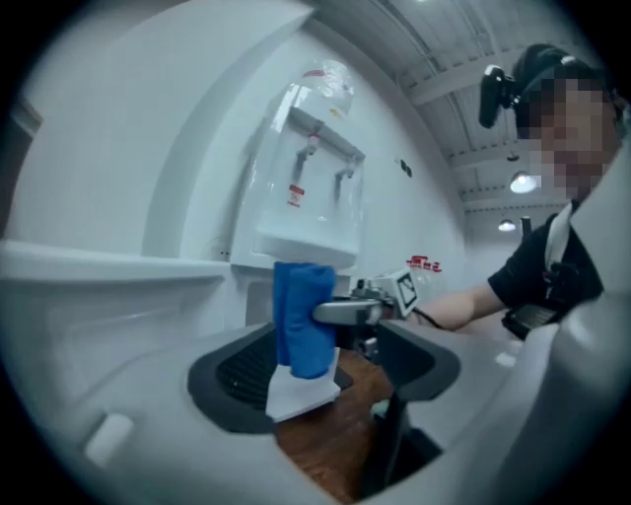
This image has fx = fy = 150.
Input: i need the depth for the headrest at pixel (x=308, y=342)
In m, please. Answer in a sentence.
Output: This photo doesn't show any headrest.
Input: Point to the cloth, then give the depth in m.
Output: (x=300, y=316), 0.162 meters
